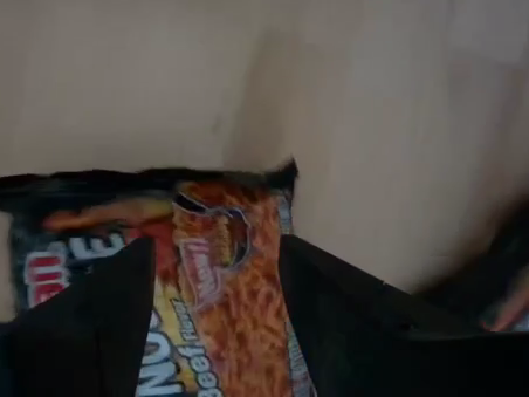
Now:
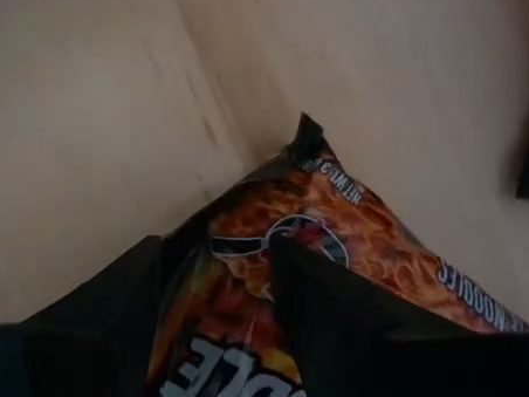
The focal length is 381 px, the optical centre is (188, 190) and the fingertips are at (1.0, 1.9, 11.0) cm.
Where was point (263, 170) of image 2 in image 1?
[240, 175]
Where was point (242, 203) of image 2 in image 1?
[211, 183]
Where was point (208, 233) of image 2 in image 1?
[177, 187]
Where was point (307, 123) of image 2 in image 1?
[290, 168]
